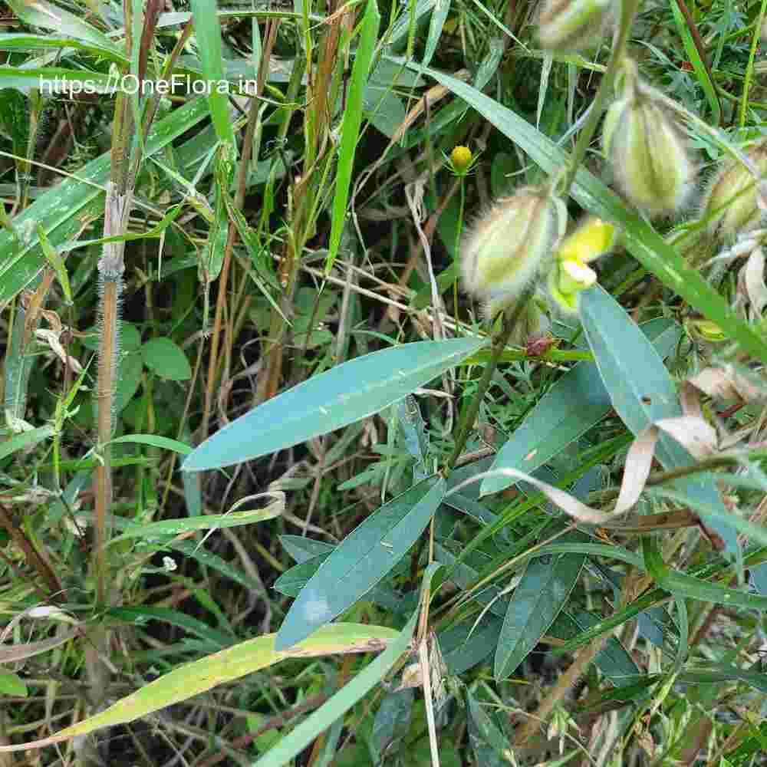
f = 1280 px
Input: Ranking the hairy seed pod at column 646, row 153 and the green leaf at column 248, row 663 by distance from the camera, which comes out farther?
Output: green leaf
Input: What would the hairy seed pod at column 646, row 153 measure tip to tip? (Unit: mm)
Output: 26
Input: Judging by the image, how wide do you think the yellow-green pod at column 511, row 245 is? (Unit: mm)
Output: 16
